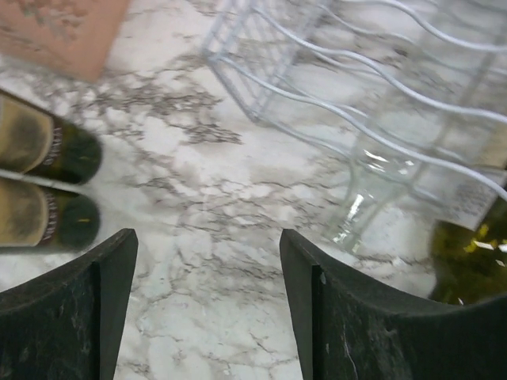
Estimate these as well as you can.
Imagine wiping the image blank with a sideways stroke beginning at the left border. Does the olive-green wine bottle at <492, 245> vanish ahead of the centre point? Format: JSON
Answer: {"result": "no"}
If the wrist camera rolled 180 degrees about its lens axis, on which side of the olive-green wine bottle at <492, 245> would the marble at <209, 181> appear, right or left? Format: JSON
Answer: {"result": "right"}
A robot ignoring depth compares the image sizes of the marble at <209, 181> and the olive-green wine bottle at <492, 245>. Would it overestimate or underestimate the true size of the marble at <209, 181> relative to the olive-green wine bottle at <492, 245>? Format: JSON
Answer: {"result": "underestimate"}
